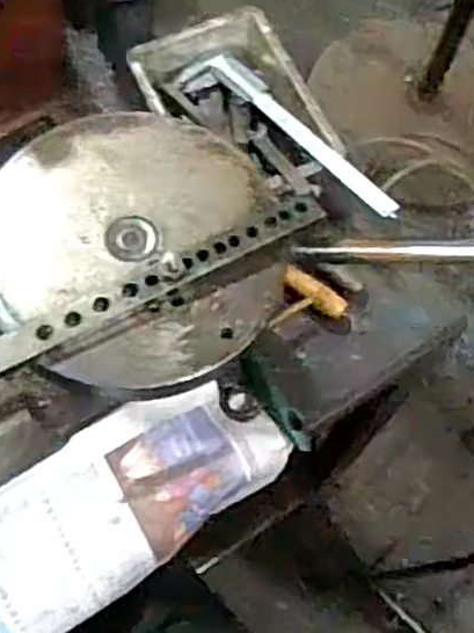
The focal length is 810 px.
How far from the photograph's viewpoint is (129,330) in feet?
1.54

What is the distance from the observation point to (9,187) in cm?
50.2

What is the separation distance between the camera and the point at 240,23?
27.52 inches

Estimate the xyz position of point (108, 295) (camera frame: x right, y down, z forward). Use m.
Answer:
(-0.075, -0.013, 0.465)

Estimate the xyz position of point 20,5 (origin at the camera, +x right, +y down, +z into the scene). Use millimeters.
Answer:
(-158, -226, 575)

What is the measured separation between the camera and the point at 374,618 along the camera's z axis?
3.927 ft

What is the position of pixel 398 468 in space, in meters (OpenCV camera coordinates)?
(0.256, 0.243, 1.306)

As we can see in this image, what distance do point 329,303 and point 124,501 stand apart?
0.22 meters

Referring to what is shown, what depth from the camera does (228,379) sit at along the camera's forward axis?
59.9 cm

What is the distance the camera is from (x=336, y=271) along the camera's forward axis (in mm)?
635

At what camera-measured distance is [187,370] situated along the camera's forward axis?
46.7 centimetres

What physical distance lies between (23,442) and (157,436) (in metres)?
0.12

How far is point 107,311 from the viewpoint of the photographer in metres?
0.46

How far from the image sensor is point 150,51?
690 mm
